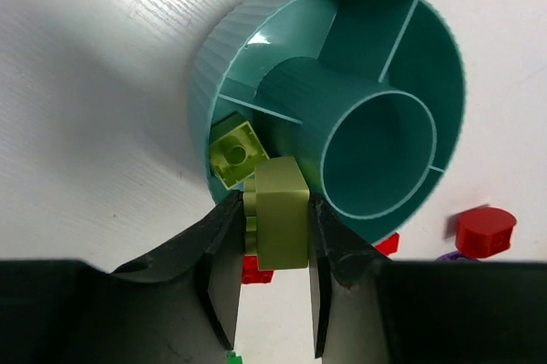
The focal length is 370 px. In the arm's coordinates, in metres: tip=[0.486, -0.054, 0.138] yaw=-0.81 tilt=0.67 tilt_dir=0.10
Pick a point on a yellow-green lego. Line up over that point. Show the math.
Yellow-green lego: pixel (236, 150)
Where the gripper would land: (277, 200)
Offset right in the image ≈ 0.004 m
Offset up in the image ≈ -0.001 m
Image right, in the arm's axes = (cos(yaw), sin(yaw)) = (cos(-0.81), sin(-0.81)) = (0.689, -0.724)
Image up, in the arm's axes = (-sin(yaw), cos(yaw)) = (0.724, 0.689)
Move = offset right * image right + offset up * image up = 0.004 * (0.689, -0.724) + (-0.001) * (0.724, 0.689) = (0.002, -0.004) m
Target = tip + move = (0.486, -0.054) + (0.002, -0.004) = (0.488, -0.058) m
Distance to move = sqrt(0.002^2 + (-0.004)^2) = 0.004 m
Lined up already (within 0.02 m)? 0.004 < 0.02, so yes
